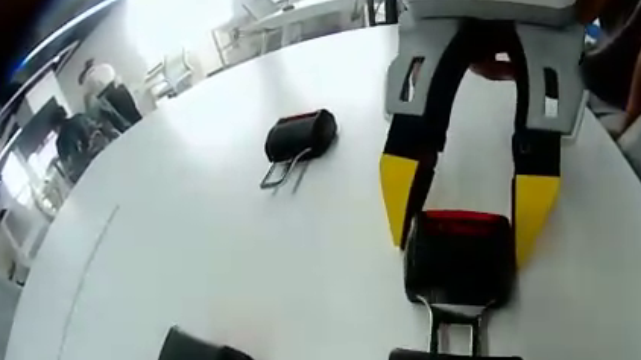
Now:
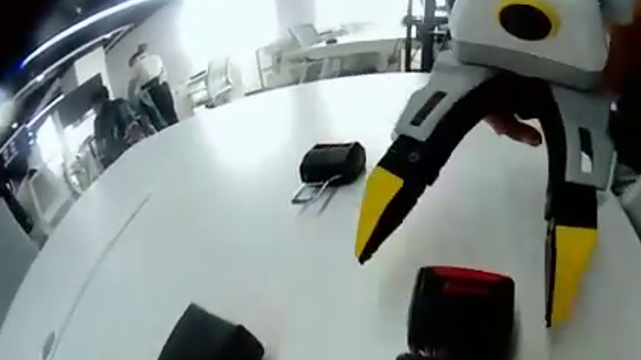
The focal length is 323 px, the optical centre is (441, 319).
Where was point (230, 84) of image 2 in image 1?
[189, 69]
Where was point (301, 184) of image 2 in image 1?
[269, 165]
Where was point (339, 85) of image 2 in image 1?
[303, 50]
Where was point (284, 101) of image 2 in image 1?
[247, 75]
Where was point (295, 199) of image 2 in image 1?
[264, 183]
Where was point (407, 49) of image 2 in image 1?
[370, 3]
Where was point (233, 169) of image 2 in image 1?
[198, 161]
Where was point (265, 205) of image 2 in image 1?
[236, 197]
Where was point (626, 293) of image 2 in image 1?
[636, 250]
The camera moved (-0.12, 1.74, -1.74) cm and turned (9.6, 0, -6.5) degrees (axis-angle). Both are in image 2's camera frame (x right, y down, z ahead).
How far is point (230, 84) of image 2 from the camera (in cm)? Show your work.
Same point in image 1: (189, 69)
Lens distortion: too large to triangulate
Estimated depth ≈ 241.8 cm
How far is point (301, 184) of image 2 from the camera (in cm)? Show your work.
Same point in image 1: (269, 165)
Lens distortion: too large to triangulate
Estimated depth ≈ 24.9 cm
